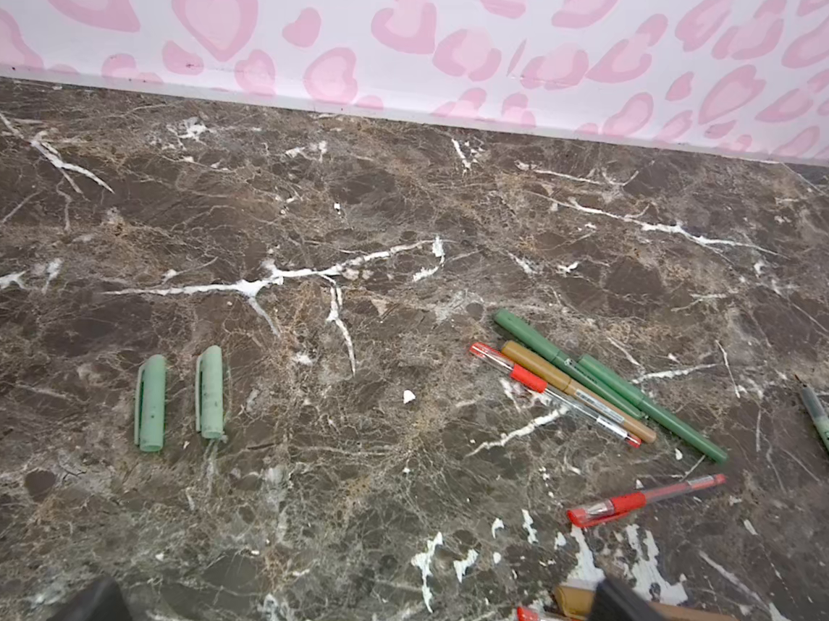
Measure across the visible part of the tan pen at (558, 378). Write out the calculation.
Actual size ≈ 13.9 cm
Opposite edges: (504, 344), (655, 439)
Size in pixels = √((655 − 504)² + (439 − 344)²) = 178 px
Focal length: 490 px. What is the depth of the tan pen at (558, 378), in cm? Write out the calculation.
Distance from the camera = focal length × actual size ÷ size in pixels = 490 × 13.9 ÷ 178 = 38.3 cm
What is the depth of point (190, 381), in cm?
32.8
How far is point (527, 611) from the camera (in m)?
0.30
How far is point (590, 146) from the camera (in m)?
0.57
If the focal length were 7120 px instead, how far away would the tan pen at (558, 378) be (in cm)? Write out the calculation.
Distance from the camera = focal length × actual size ÷ size in pixels = 7120 × 13.9 ÷ 178 = 556.0 cm
